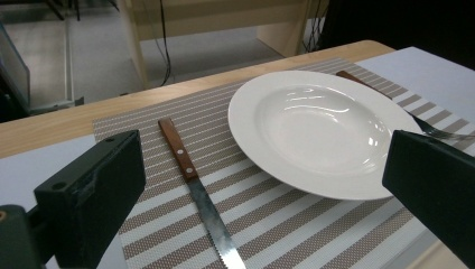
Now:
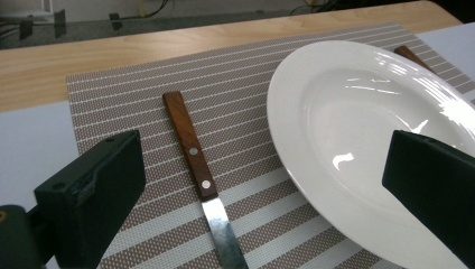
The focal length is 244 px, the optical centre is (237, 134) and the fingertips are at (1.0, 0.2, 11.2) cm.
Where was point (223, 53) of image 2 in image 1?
[203, 93]
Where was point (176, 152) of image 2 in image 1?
[169, 157]
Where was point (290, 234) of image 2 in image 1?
[256, 199]
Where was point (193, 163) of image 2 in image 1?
[180, 159]
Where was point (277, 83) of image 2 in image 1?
[235, 101]
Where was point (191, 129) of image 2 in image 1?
[178, 138]
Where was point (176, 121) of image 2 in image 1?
[168, 136]
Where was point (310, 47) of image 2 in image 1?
[261, 77]
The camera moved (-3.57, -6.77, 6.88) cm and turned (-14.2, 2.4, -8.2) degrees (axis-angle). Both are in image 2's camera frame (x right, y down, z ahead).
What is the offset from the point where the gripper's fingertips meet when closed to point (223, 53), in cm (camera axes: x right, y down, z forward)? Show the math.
Match in image 1: (203, 93)
Lens distortion: small
Corrected for the turn = (203, 93) rotated by (14.2, -2.4, 8.2) degrees = (201, 21)
Shift in y = 21 - 53 = -32 px
Pixels from centre = 21 - 134 = -113 px
Depth = (focal length * move down - pixels from centre * move ahead) / shift = (244 * (-6.77) - (-113) * 6.88) / (-32) = (-1651.88 - (-777.44)) / (-32) = -874.44 / (-32) = 27.3 cm
Right of the camera = (x - centre x) * depth / focal length = (223 - 237) * 27.3 / 244 = -1.6 cm
Down from the camera = (y - centre y) * depth / focal length = (53 - 134) * 27.3 / 244 = -9.1 cm
Offset = (right, down, depth) - fingertips = (-1.6, -9.1, 27.3) - (1.0, 0.2, 11.2) = (-2.6, -9.3, 16.1) cm
Between the fingers? no
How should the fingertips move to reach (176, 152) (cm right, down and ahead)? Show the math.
Match in image 1: (169, 157)
Lens distortion: small
Corrected for the turn = (169, 157) rotated by (14.2, -2.4, 8.2) degrees = (159, 85)
Shift in y = 85 - 152 = -67 px
Pixels from centre = 85 - 134 = -49 px
Depth = (focal length * move down - pixels from centre * move ahead) / shift = (244 * (-6.77) - (-49) * 6.88) / (-67) = (-1651.88 - (-337.12)) / (-67) = -1314.76 / (-67) = 19.6 cm
Right of the camera = (x - centre x) * depth / focal length = (176 - 237) * 19.6 / 244 = -4.9 cm
Down from the camera = (y - centre y) * depth / focal length = (152 - 134) * 19.6 / 244 = 1.4 cm
Offset = (right, down, depth) - fingertips = (-4.9, 1.4, 19.6) - (1.0, 0.2, 11.2) = (-5.9, 1.2, 8.4) cm
Between the fingers? no
